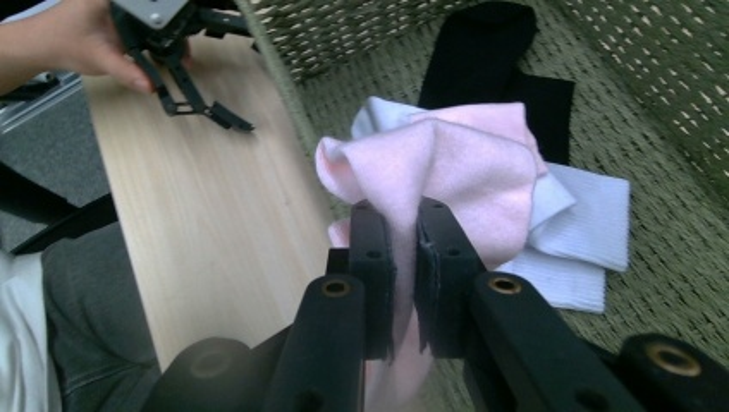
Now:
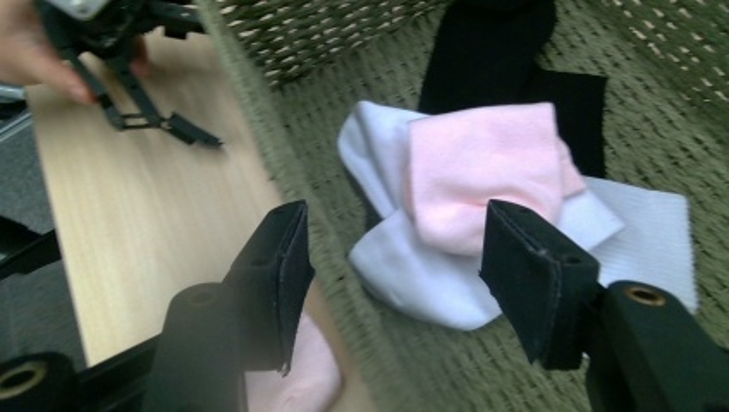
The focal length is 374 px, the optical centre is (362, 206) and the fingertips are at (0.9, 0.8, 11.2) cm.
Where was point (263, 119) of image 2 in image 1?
[299, 111]
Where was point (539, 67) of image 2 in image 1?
[520, 71]
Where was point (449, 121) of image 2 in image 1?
[441, 115]
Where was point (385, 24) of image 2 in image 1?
[393, 31]
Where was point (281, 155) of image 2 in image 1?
[311, 139]
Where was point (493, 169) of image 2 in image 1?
[474, 156]
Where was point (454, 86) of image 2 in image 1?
[448, 86]
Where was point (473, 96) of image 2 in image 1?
[463, 95]
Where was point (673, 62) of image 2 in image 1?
[629, 71]
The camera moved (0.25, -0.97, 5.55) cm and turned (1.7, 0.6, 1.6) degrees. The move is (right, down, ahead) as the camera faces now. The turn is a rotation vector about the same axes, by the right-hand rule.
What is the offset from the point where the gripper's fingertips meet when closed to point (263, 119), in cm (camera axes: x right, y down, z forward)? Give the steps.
Same point in image 1: (299, 111)
Lens distortion: small
Corrected for the turn = (299, 111) rotated by (-1.7, -0.6, -1.6) degrees = (293, 124)
Parallax in x = 293 - 263 = 30 px
Pixels from centre = 293 - 362 = -69 px
Depth = (focal length * move right - pixels from centre * move ahead) / parallax = (374 * 0.25 - (-69) * 5.55) / 30 = (93.5 - (-382.95)) / 30 = 476.45 / 30 = 15.9 cm
Right of the camera = (x - centre x) * depth / focal length = (263 - 362) * 15.9 / 374 = -4.2 cm
Down from the camera = (y - centre y) * depth / focal length = (119 - 206) * 15.9 / 374 = -3.7 cm
From the fingertips = (right, down, depth) - fingertips = (-4.2, -3.7, 15.9) - (0.9, 0.8, 11.2) = (-5.1, -4.5, 4.7) cm
Would closing now pinch that exact spot? no
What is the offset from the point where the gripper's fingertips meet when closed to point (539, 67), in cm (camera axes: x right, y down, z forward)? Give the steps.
Same point in image 1: (520, 71)
Lens distortion: small
Corrected for the turn = (520, 71) rotated by (-1.7, -0.6, -1.6) degrees = (510, 80)
Parallax in x = 510 - 539 = -29 px
Pixels from centre = 510 - 362 = 148 px
Depth = (focal length * move right - pixels from centre * move ahead) / parallax = (374 * 0.25 - 148 * 5.55) / (-29) = (93.5 - 821.4) / (-29) = -727.9 / (-29) = 25.1 cm
Right of the camera = (x - centre x) * depth / focal length = (539 - 362) * 25.1 / 374 = 11.9 cm
Down from the camera = (y - centre y) * depth / focal length = (67 - 206) * 25.1 / 374 = -9.3 cm
From the fingertips = (right, down, depth) - fingertips = (11.9, -9.3, 25.1) - (0.9, 0.8, 11.2) = (11.0, -10.1, 13.9) cm
Would closing now pinch that exact spot? no
